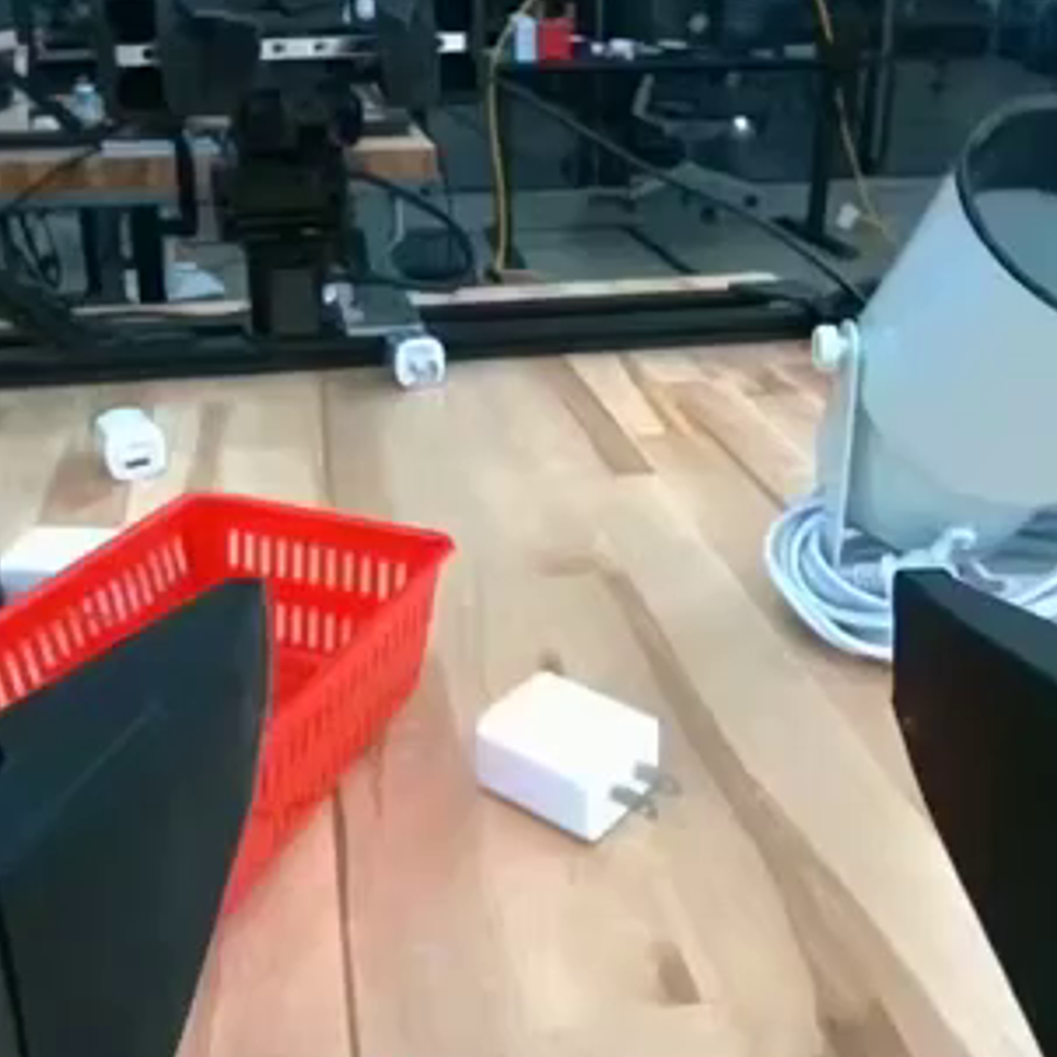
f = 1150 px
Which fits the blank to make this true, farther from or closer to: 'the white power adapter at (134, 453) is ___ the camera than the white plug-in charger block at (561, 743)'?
Farther from.
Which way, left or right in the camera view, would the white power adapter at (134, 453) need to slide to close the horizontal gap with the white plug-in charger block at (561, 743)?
Right.
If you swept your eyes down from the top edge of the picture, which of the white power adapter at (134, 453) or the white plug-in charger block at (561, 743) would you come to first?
The white power adapter.
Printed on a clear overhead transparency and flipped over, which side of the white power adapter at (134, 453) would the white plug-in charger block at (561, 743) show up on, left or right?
Left.
